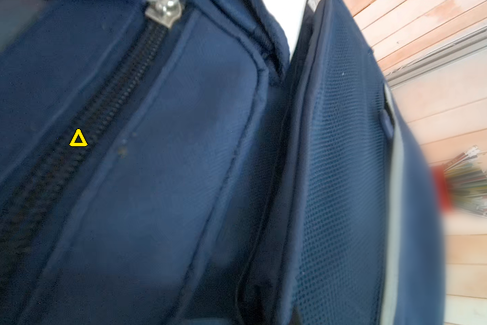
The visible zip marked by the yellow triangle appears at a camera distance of six centimetres.
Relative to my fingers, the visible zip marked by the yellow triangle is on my left.
